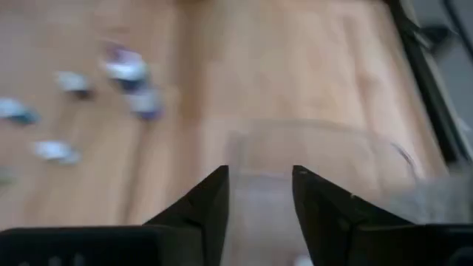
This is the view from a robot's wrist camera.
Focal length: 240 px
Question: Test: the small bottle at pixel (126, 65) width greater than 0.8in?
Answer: Yes

